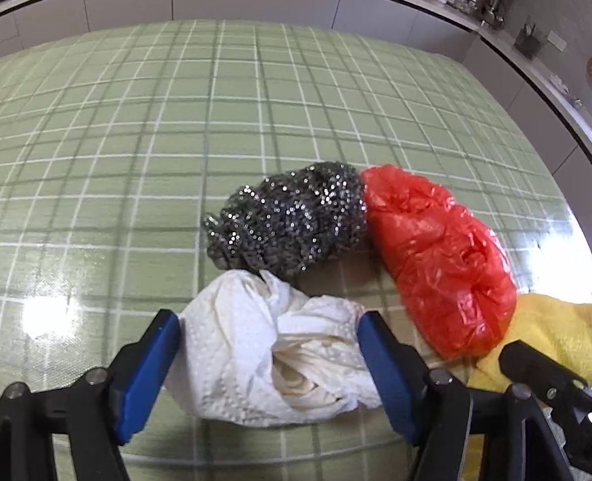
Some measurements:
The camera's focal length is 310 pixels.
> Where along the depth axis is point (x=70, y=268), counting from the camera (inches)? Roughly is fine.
5 inches.
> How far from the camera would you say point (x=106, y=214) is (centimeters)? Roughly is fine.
14 centimeters.
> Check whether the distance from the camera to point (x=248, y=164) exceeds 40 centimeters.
No.
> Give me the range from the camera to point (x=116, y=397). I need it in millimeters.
61 millimeters.
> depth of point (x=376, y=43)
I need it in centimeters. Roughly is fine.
34 centimeters.
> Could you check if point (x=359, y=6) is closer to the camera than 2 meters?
Yes.
